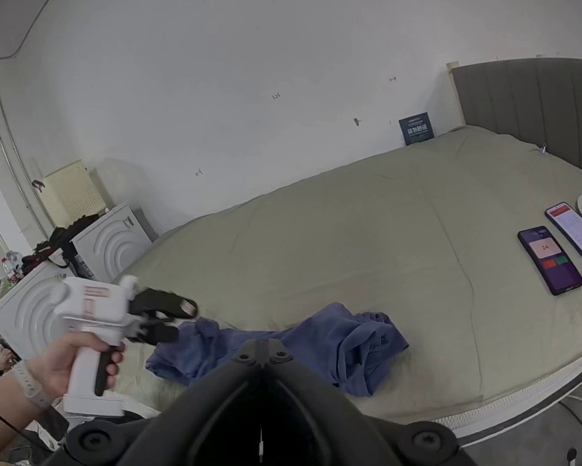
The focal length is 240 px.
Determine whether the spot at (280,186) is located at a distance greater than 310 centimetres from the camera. no
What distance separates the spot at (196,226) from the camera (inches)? 50.7 inches, roughly.
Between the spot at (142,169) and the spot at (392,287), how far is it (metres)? I'd say 1.699 metres.
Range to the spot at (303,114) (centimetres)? Looks like 119.2 centimetres.
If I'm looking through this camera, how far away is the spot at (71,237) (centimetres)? 100.7 centimetres from the camera.
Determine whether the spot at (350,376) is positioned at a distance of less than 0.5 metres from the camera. yes
